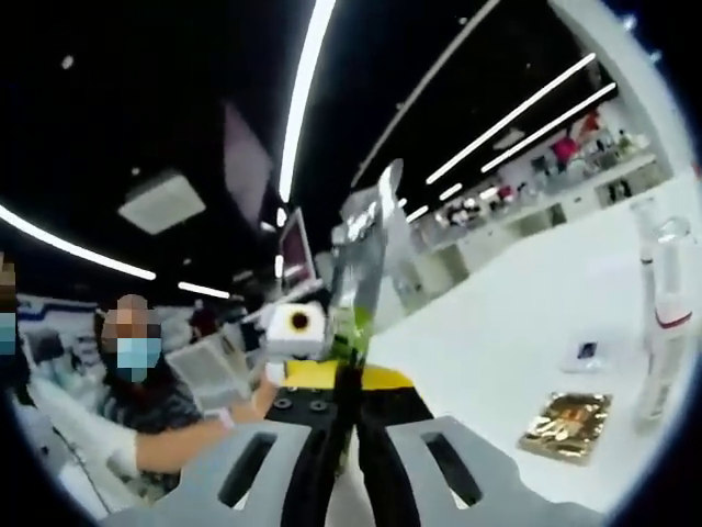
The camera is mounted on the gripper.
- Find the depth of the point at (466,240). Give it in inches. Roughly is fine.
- The depth is 103 in.
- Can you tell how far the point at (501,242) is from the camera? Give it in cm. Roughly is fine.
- 225 cm, roughly.
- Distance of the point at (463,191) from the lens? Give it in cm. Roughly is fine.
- 452 cm or so.
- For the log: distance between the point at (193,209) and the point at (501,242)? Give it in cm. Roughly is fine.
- They're about 390 cm apart.
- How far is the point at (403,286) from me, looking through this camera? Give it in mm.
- Roughly 4060 mm.
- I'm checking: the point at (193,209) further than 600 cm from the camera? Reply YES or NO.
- NO.
